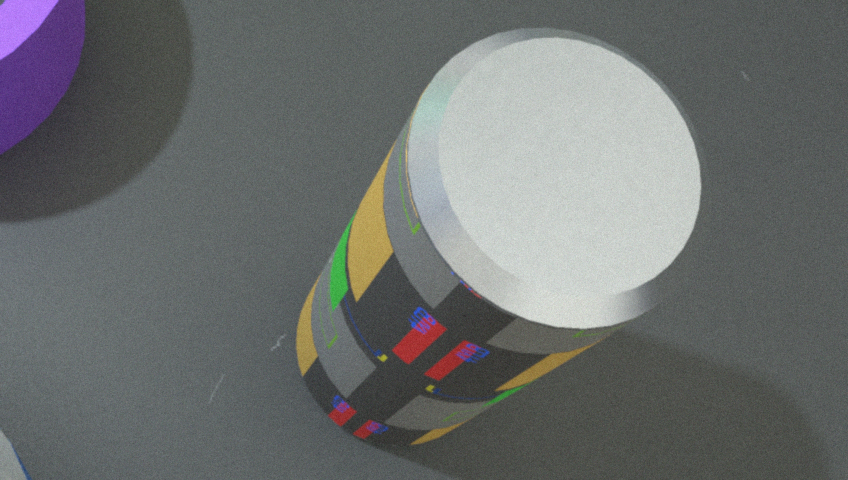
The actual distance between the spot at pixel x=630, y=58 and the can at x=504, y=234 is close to 4 centimeters.
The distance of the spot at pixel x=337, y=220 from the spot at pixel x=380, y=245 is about 11 centimeters.
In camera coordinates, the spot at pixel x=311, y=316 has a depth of 28 centimeters.
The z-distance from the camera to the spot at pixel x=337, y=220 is 32 centimeters.
